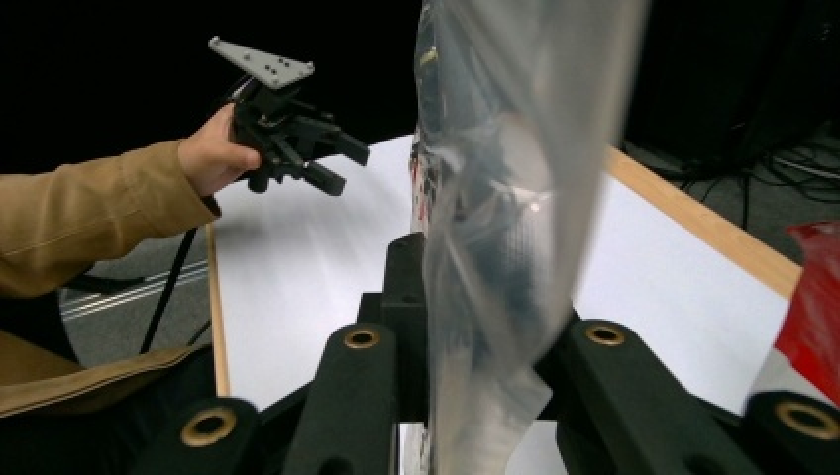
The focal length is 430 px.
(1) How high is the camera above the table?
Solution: Approximately 347 mm
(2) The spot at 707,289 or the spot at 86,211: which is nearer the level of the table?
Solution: The spot at 707,289
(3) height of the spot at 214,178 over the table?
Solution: Approximately 102 mm
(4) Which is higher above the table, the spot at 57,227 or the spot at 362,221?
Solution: The spot at 57,227
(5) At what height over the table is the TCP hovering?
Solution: Approximately 265 mm
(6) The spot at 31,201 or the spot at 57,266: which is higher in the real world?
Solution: The spot at 31,201
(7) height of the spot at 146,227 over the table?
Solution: Approximately 68 mm
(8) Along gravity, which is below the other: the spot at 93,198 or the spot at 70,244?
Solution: The spot at 70,244
